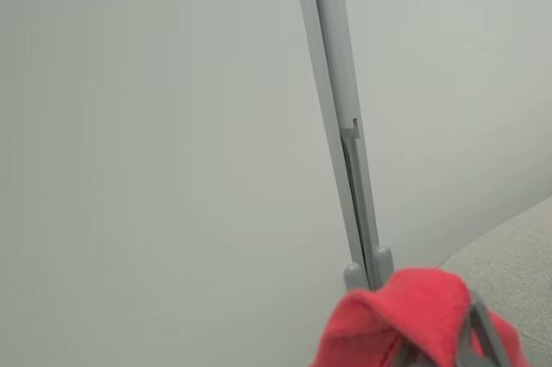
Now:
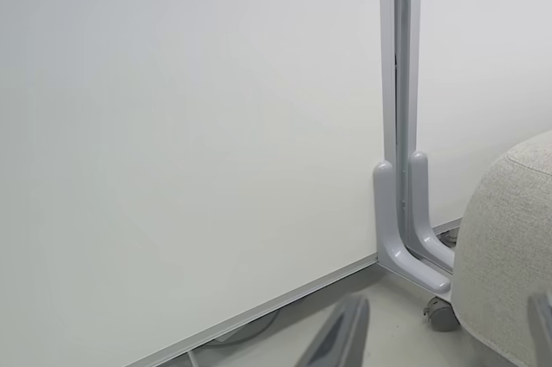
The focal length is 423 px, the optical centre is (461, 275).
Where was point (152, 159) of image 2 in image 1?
[167, 315]
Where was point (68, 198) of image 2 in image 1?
[110, 358]
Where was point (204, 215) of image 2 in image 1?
[211, 343]
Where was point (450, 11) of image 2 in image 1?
[391, 137]
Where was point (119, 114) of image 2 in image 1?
[139, 292]
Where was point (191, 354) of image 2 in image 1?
out of view
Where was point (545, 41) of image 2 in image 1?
[484, 129]
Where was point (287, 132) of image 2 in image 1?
[267, 267]
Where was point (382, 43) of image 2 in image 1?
[336, 179]
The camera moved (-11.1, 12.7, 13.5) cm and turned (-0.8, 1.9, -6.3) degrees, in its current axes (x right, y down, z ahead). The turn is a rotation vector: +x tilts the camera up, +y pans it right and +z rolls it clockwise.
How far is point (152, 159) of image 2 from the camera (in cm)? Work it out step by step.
Match in image 1: (167, 315)
Lens distortion: too large to triangulate
Depth by eye ≈ 44.0 cm
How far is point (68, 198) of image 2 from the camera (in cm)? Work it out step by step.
Match in image 1: (110, 358)
Lens distortion: too large to triangulate
Depth by eye ≈ 39.7 cm
